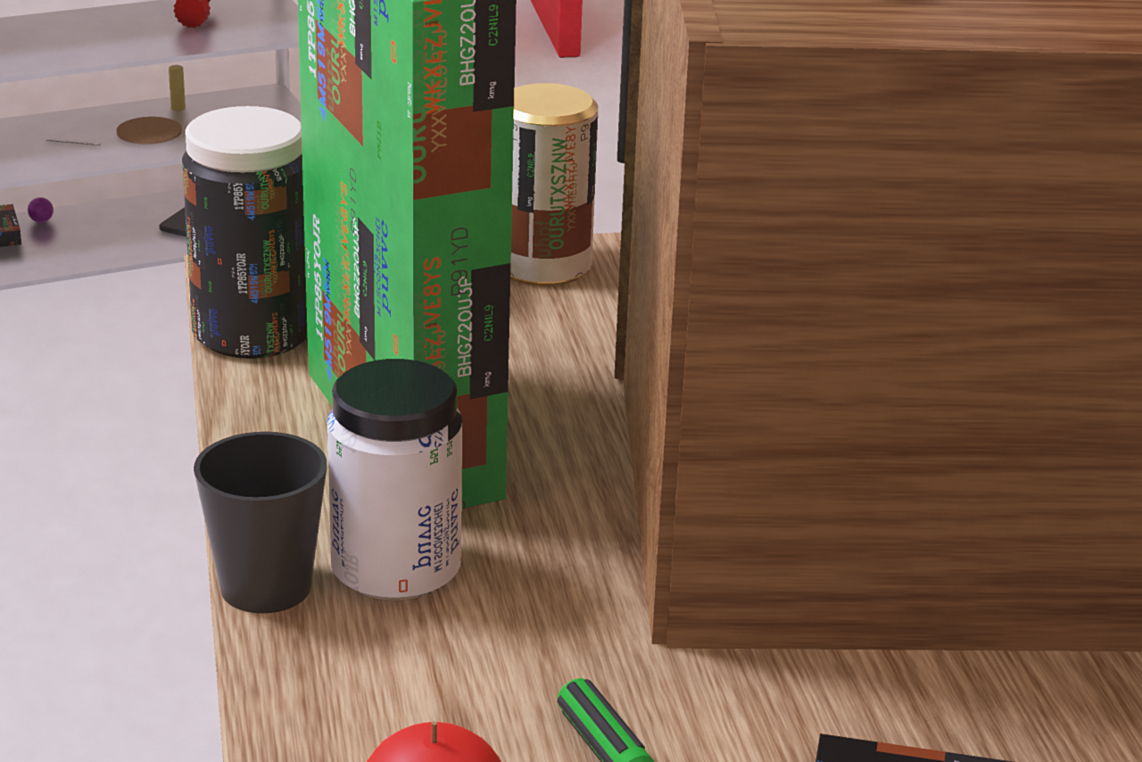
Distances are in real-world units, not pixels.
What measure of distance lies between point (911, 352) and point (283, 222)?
45.1cm

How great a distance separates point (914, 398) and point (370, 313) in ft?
1.07

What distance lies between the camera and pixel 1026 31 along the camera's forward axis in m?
0.99

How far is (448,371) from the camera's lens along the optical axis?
1.18 metres

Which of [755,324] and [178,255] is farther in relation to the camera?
[178,255]

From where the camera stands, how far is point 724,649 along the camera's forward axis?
112.1 centimetres

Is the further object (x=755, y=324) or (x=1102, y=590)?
(x=1102, y=590)

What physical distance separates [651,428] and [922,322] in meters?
0.17

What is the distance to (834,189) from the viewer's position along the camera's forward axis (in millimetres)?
998

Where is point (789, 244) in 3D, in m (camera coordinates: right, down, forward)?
(0.100, -0.063, 1.011)

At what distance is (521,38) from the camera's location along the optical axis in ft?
13.05

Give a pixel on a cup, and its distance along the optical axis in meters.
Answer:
(262, 529), 1.102 meters

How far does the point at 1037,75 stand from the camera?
974 mm

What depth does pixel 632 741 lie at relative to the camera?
3.357ft

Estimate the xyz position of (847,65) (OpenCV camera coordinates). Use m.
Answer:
(0.122, -0.139, 0.969)

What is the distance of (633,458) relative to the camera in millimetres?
1270

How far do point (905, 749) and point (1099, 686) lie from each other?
0.459ft

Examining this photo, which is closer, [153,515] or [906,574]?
[906,574]
